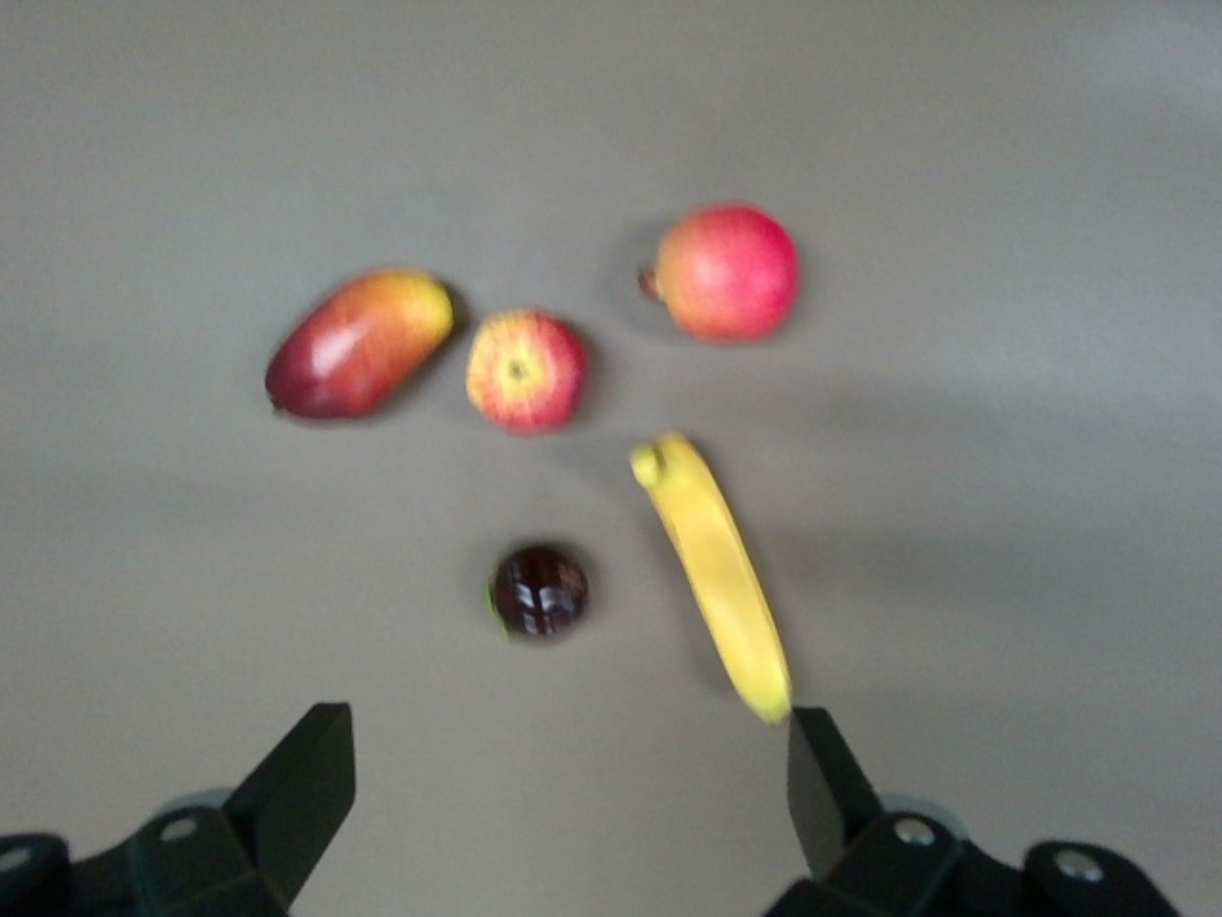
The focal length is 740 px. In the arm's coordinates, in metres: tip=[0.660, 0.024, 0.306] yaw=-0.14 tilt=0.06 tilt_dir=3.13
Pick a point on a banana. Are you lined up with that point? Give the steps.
Banana: at (673, 472)
Where the gripper would land: (632, 516)
Error right in the picture ≈ 0.025 m
Error up in the picture ≈ 0.035 m
Picture right, in the arm's axes = (cos(yaw), sin(yaw)) = (cos(-0.14), sin(-0.14)) = (0.990, -0.140)
Picture up, in the arm's axes = (-sin(yaw), cos(yaw)) = (0.140, 0.990)
Move = error right · picture right + error up · picture up = 0.025 · (0.990, -0.140) + 0.035 · (0.140, 0.990) = (0.030, 0.031) m
Goal = tip + move = (0.660, 0.024) + (0.030, 0.031) = (0.690, 0.055) m
Distance to move = √(0.030² + 0.031²) = 0.043 m
Lined up (within 0.02 m)? 0.043 ≥ 0.02, so no
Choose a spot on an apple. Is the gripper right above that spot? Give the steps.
Apple: at (527, 358)
Where the gripper would land: (632, 516)
Error right in the picture ≈ -0.052 m
Error up in the picture ≈ 0.098 m
Picture right, in the arm's axes = (cos(yaw), sin(yaw)) = (cos(-0.14), sin(-0.14)) = (0.990, -0.140)
Picture up, in the arm's axes = (-sin(yaw), cos(yaw)) = (0.140, 0.990)
Move = error right · picture right + error up · picture up = -0.052 · (0.990, -0.140) + 0.098 · (0.140, 0.990) = (-0.038, 0.104) m
Goal = tip + move = (0.660, 0.024) + (-0.038, 0.104) = (0.622, 0.128) m
Distance to move = √((-0.038)² + 0.104²) = 0.111 m
Lined up (within 0.02 m)? 0.111 ≥ 0.02, so no
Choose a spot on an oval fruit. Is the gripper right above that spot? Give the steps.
Oval fruit: at (384, 319)
Where the gripper would land: (632, 516)
Error right in the picture ≈ -0.135 m
Error up in the picture ≈ 0.122 m
Picture right, in the arm's axes = (cos(yaw), sin(yaw)) = (cos(-0.14), sin(-0.14)) = (0.990, -0.140)
Picture up, in the arm's axes = (-sin(yaw), cos(yaw)) = (0.140, 0.990)
Move = error right · picture right + error up · picture up = -0.135 · (0.990, -0.140) + 0.122 · (0.140, 0.990) = (-0.117, 0.140) m
Goal = tip + move = (0.660, 0.024) + (-0.117, 0.140) = (0.543, 0.164) m
Distance to move = √((-0.117)² + 0.140²) = 0.182 m
Lined up (within 0.02 m)? 0.182 ≥ 0.02, so no
